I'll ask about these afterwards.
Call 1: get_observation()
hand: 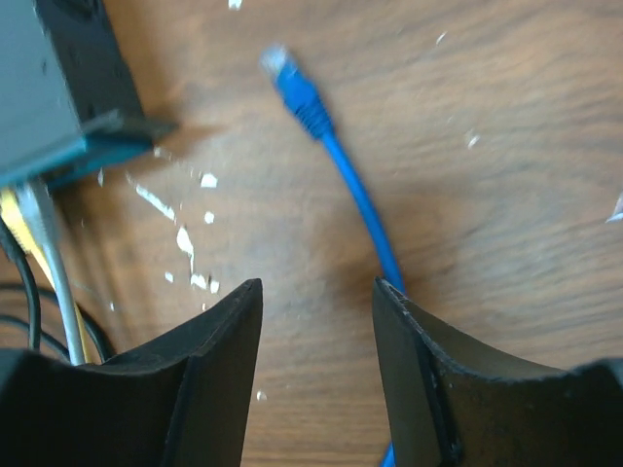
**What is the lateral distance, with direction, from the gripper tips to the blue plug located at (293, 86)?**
Left by 9 mm

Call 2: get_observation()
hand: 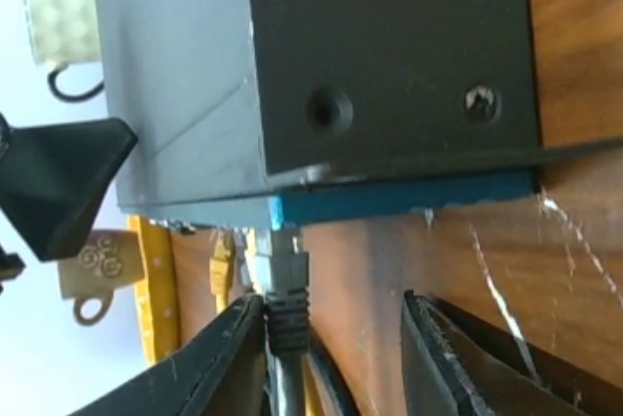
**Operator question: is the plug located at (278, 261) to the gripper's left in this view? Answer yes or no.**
Yes

